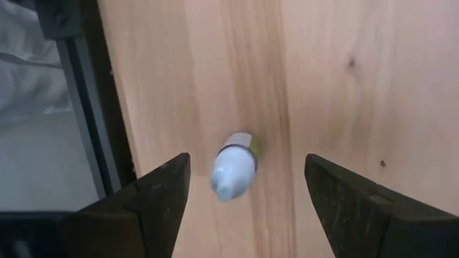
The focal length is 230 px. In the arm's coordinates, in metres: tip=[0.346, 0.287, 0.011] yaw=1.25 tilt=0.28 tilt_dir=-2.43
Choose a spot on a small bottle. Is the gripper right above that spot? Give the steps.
Small bottle: at (234, 165)
Spot straight below the gripper: (251, 168)
Error right in the picture ≈ -0.003 m
Error up in the picture ≈ 0.009 m
Picture right, in the arm's axes = (cos(yaw), sin(yaw)) = (cos(1.25), sin(1.25)) = (0.315, 0.949)
Picture up, in the arm's axes = (-sin(yaw), cos(yaw)) = (-0.949, 0.315)
Move = error right · picture right + error up · picture up = -0.003 · (0.315, 0.949) + 0.009 · (-0.949, 0.315) = (-0.009, 0.000) m
New position = tip + move = (0.346, 0.287) + (-0.009, 0.000) = (0.337, 0.287) m
Distance to move = √((-0.009)² + 0.000²) = 0.009 m
Lined up (within 0.02 m)? 0.009 < 0.02, so yes
